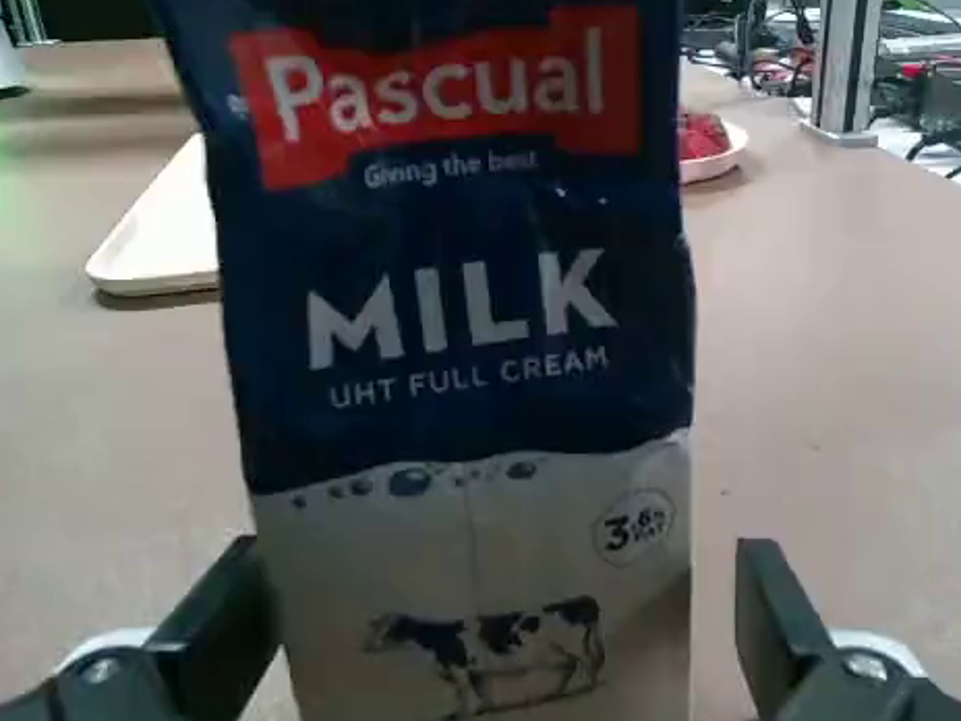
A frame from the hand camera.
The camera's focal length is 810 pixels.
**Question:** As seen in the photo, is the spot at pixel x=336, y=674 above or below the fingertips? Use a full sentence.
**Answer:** The spot at pixel x=336, y=674 appears below the fingertips in the photo.

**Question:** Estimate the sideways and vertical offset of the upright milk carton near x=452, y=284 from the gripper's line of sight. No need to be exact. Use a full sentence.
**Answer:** In the wrist camera view, aligning the jaws with the upright milk carton near x=452, y=284 takes a move of 1 cm left and 6 cm up.

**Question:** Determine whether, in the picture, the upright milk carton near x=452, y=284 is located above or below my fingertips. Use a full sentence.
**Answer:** In the picture, the upright milk carton near x=452, y=284 is above the fingertips.

